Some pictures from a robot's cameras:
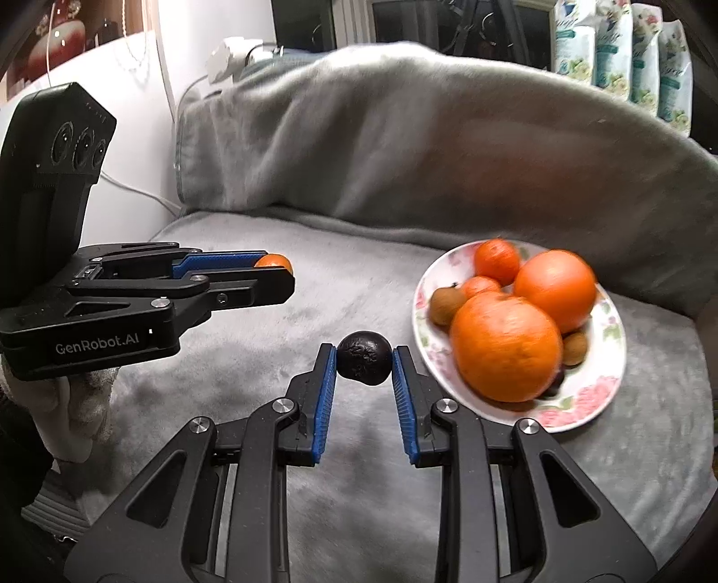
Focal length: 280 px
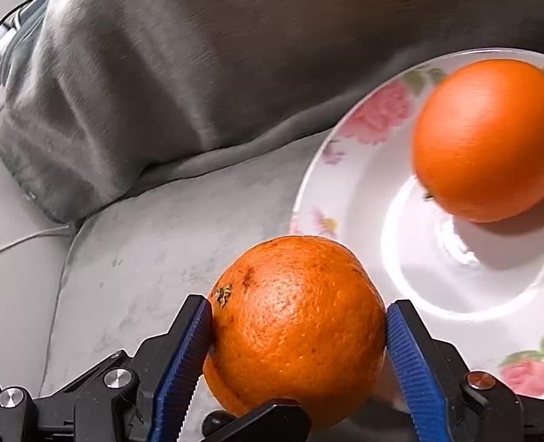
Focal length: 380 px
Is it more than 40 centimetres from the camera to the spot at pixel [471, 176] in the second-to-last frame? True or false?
false
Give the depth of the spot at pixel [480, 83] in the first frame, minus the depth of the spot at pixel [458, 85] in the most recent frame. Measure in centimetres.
3.7
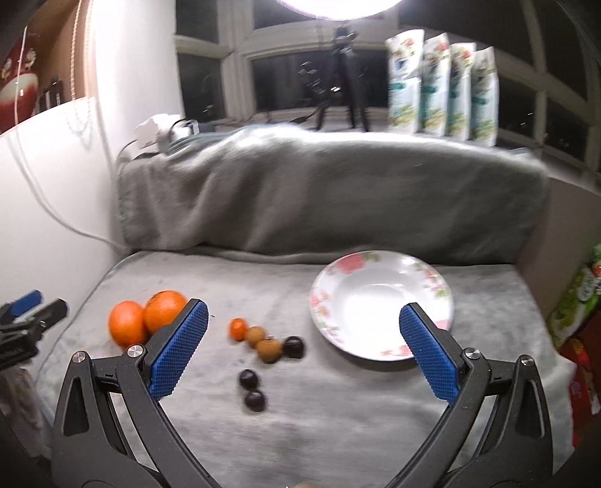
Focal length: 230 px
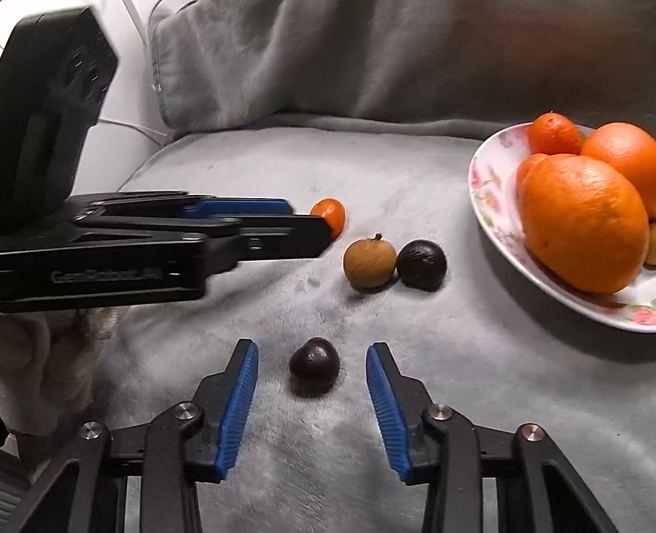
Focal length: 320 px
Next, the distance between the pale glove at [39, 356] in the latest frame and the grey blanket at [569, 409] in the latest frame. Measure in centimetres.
22.8
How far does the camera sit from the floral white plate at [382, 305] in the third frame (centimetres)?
28.1
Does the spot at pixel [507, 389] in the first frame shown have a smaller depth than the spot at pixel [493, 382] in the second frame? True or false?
false
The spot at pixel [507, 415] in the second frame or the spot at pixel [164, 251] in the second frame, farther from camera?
spot at pixel [164, 251] in the second frame
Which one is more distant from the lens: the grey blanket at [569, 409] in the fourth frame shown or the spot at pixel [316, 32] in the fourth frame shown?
spot at pixel [316, 32] in the fourth frame shown
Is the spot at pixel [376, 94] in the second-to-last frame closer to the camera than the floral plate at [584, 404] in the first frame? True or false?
false
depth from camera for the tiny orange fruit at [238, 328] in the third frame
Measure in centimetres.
25.9
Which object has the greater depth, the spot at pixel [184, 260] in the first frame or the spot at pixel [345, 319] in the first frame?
spot at pixel [345, 319] in the first frame
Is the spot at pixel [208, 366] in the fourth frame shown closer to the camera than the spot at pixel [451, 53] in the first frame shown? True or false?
true
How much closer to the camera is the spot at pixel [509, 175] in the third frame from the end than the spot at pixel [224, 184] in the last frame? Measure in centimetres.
18.7
